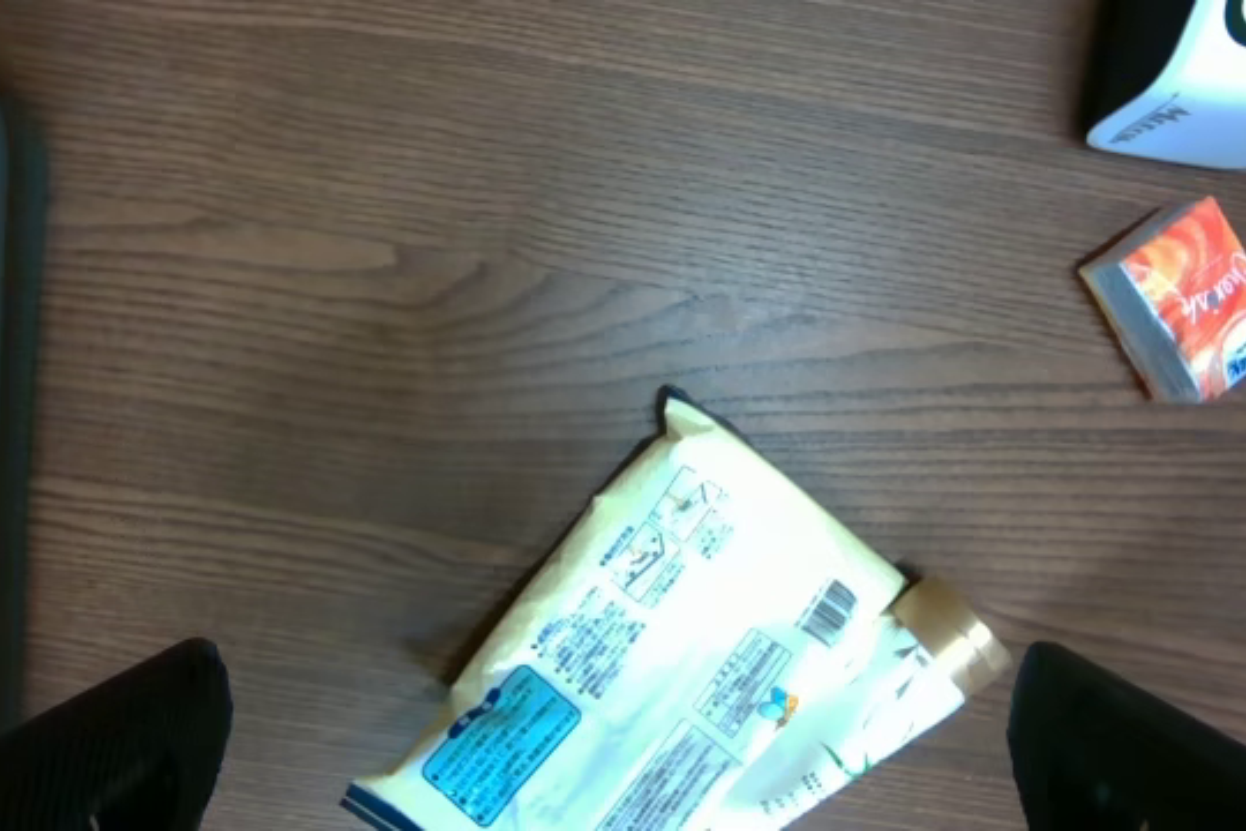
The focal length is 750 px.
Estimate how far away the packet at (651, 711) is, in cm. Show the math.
True size ≈ 11.6 cm
Opposite edges: (517, 602), (737, 781)
Size in the image = √((737 − 517)² + (781 − 602)²) = 284 px
Distance = focal length × true size ÷ size in the image = 750 × 11.6 ÷ 284 = 30.6 cm
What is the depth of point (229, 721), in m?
0.09
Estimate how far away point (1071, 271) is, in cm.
34.2
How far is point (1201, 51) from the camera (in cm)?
27.4
